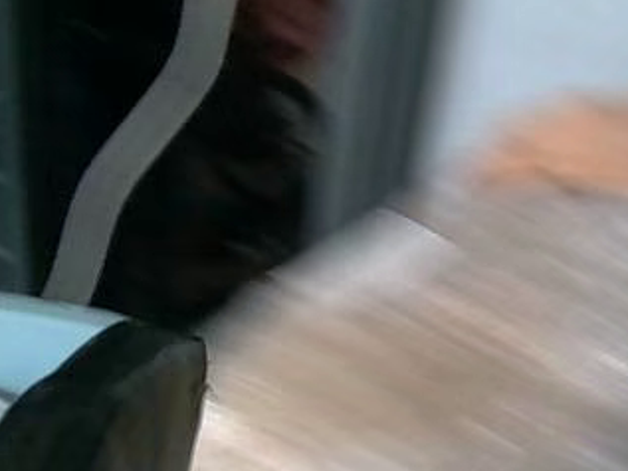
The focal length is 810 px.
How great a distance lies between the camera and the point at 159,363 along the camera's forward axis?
3.37 inches

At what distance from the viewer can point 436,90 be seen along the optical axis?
75.8 cm

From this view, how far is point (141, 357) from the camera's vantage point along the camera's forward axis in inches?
3.33

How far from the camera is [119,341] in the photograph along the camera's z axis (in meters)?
0.088

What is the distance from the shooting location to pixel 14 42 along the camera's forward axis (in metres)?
1.085
